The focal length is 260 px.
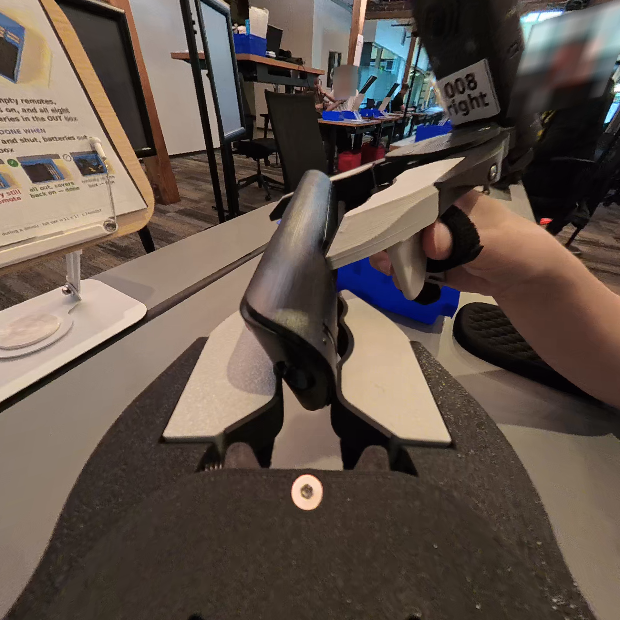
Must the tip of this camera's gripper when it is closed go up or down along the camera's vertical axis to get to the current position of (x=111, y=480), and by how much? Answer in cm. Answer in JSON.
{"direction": "down", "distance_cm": 4.3}

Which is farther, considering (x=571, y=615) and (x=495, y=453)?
(x=495, y=453)

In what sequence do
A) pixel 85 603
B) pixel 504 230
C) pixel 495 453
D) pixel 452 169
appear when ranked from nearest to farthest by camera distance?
pixel 85 603 < pixel 495 453 < pixel 452 169 < pixel 504 230

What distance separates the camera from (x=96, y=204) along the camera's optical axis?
11.07 inches

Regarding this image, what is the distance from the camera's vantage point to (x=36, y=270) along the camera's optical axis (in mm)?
1706

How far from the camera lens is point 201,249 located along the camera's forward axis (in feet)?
1.791

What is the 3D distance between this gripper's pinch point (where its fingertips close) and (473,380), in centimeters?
28.9

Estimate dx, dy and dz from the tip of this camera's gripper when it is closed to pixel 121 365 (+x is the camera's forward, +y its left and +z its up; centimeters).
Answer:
(16.4, 22.3, -7.4)

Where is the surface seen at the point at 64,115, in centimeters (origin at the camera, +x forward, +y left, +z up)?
(25.9, 24.5, 19.4)

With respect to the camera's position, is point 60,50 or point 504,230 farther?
point 60,50

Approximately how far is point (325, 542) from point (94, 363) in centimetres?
37.2

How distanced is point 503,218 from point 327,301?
0.534 feet

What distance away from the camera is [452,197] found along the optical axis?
0.121 m

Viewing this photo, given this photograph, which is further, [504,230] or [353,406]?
[504,230]

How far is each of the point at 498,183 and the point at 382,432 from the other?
5.288 ft

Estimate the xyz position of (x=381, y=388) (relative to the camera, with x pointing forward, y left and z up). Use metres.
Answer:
(0.075, -0.021, -0.023)

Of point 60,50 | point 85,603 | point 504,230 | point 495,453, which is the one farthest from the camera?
point 60,50

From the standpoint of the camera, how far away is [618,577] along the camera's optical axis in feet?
0.627

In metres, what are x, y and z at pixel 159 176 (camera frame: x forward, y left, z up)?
(2.570, 1.488, 1.316)

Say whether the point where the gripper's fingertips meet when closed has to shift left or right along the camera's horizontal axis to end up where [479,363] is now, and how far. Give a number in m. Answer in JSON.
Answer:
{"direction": "right", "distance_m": 0.227}

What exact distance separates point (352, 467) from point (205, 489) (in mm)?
226

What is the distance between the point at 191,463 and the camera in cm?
5.7

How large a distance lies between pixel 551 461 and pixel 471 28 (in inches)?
13.75

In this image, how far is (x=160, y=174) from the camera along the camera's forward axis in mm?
2557

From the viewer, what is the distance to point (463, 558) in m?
0.042

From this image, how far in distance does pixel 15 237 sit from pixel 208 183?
3.823m

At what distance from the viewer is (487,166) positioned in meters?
0.118
